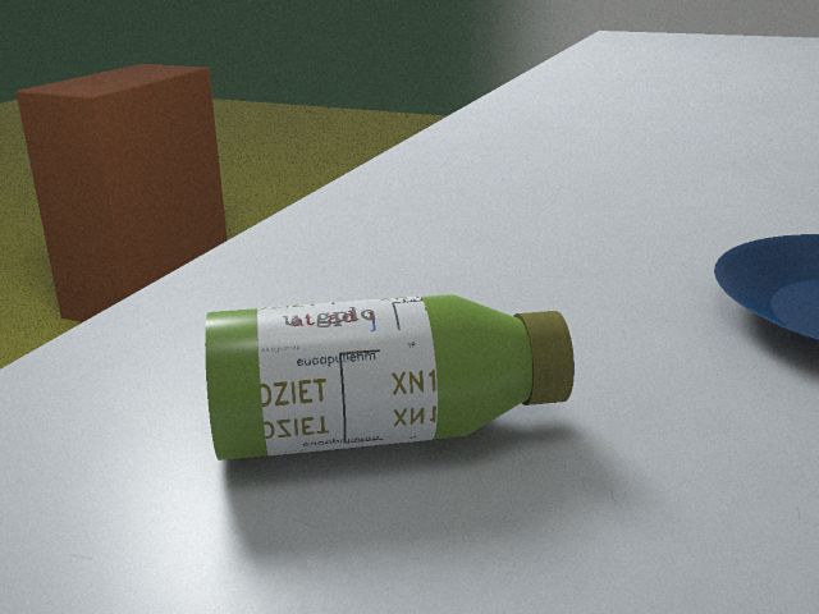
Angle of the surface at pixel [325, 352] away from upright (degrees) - 46°
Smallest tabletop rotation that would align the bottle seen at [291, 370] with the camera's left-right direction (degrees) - 9°
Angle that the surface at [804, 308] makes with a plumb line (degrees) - 90°
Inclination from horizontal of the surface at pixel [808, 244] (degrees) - 29°
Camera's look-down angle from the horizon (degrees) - 24°
